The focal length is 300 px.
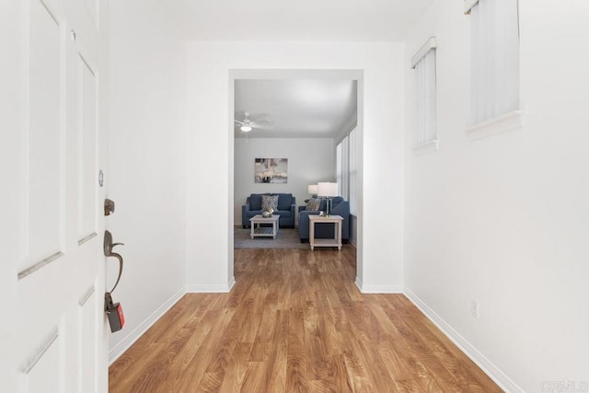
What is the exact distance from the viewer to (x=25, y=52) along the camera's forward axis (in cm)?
48

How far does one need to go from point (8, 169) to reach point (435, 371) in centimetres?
208

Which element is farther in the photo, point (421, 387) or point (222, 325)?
point (222, 325)

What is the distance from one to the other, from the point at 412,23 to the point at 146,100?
247 cm

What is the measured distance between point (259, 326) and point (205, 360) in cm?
54

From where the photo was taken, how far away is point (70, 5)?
0.66m

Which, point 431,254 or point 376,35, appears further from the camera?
point 376,35

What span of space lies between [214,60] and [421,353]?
320 cm

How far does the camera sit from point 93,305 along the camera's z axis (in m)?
0.84

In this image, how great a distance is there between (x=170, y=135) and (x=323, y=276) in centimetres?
234

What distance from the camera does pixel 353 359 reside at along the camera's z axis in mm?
1840

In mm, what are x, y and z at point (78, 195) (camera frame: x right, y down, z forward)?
(-534, -2, 731)

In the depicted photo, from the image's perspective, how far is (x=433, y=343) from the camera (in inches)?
80.1

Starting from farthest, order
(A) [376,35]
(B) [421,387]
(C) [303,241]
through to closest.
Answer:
(C) [303,241] → (A) [376,35] → (B) [421,387]

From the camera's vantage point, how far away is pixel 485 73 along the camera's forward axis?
1.76 metres

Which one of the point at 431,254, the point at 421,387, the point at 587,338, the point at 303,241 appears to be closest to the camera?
the point at 587,338

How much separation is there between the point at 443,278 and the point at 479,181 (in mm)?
846

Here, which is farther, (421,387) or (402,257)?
(402,257)

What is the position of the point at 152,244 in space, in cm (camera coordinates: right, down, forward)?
(-114, 38, 236)

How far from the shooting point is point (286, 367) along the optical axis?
5.75 feet

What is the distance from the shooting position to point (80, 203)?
74cm

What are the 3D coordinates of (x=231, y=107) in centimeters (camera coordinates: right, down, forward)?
(-69, -98, 325)

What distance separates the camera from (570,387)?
4.05ft
